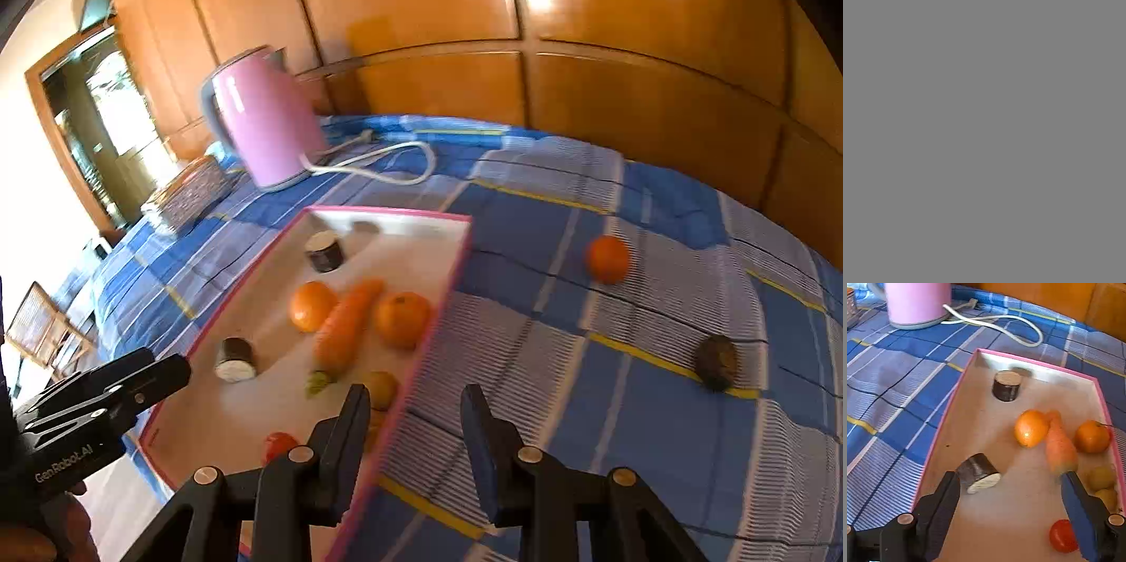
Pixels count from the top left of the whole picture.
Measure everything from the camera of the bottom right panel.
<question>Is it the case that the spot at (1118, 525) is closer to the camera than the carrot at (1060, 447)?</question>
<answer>yep</answer>
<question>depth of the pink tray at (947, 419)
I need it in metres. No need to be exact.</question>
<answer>approx. 0.23 metres</answer>
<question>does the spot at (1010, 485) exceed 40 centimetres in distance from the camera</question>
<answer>nope</answer>
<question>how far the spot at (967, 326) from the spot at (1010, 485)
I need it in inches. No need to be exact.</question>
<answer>approx. 14 inches</answer>
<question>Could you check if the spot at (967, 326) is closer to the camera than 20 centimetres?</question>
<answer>nope</answer>
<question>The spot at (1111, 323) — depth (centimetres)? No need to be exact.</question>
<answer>approx. 44 centimetres</answer>
